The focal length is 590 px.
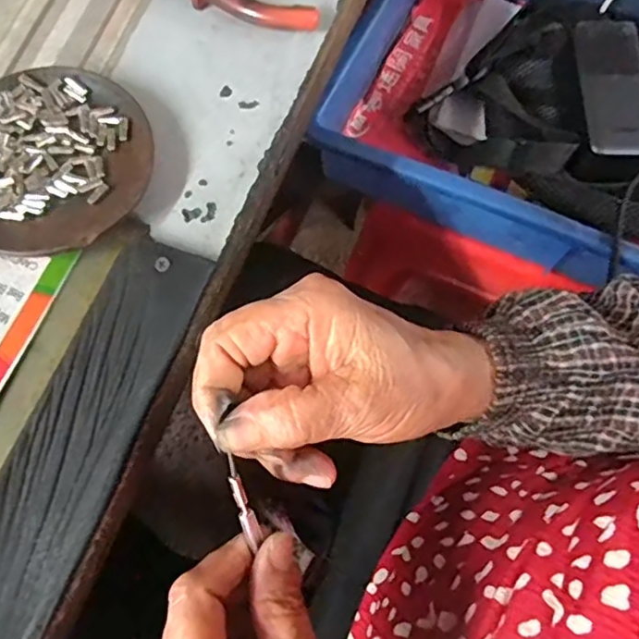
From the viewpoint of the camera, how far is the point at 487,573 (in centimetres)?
28.5

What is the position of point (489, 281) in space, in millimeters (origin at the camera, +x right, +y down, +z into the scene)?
(153, -34, 542)

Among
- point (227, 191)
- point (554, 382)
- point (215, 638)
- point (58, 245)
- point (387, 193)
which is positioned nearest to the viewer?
point (215, 638)

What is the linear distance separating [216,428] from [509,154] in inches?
15.71

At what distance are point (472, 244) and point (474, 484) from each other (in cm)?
22.8

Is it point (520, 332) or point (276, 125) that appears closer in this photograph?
point (520, 332)

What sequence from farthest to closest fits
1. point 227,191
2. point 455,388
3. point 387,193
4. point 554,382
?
1. point 387,193
2. point 227,191
3. point 554,382
4. point 455,388

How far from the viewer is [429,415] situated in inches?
9.09

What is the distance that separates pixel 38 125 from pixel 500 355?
10.74 inches

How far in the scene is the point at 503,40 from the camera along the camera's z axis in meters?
0.56

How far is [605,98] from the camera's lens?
19.50 inches

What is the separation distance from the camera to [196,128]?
341mm

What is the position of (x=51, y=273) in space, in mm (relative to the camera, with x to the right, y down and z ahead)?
(-140, -24, 303)

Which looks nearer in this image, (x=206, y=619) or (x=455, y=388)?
(x=206, y=619)

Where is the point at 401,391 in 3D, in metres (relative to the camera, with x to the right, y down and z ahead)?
(0.031, 0.027, 0.224)

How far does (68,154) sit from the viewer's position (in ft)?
1.05

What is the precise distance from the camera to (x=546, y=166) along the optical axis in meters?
0.49

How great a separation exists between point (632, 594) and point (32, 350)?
27.8cm

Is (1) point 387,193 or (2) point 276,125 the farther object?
(1) point 387,193

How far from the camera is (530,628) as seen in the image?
9.63 inches

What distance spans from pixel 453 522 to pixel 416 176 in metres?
0.24

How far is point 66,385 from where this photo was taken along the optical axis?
0.28 metres

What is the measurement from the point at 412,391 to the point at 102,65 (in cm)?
27.5
